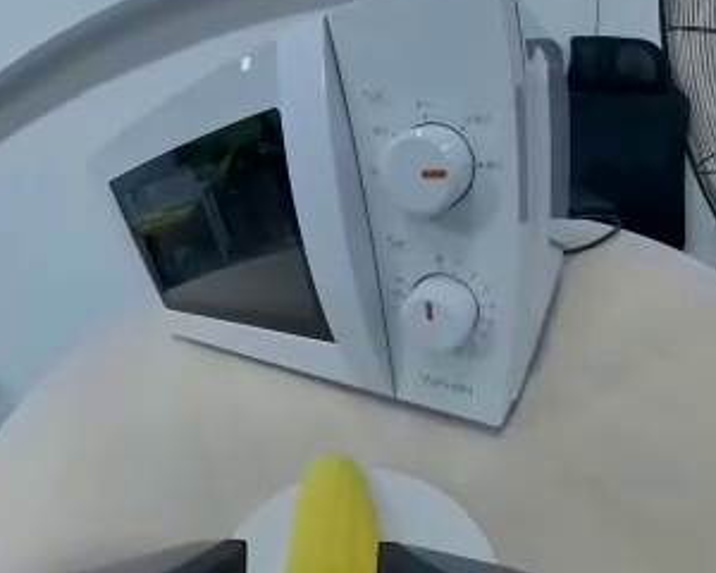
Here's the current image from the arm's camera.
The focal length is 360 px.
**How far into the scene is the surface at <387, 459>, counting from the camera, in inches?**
about 8.9 inches

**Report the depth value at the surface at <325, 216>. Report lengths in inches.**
about 7.8 inches

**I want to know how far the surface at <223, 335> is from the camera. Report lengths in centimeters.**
about 36.7 centimeters

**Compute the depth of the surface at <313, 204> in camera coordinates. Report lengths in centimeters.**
about 20.2 centimeters

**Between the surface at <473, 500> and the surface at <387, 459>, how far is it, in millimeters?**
about 64 millimeters

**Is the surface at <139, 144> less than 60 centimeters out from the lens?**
yes

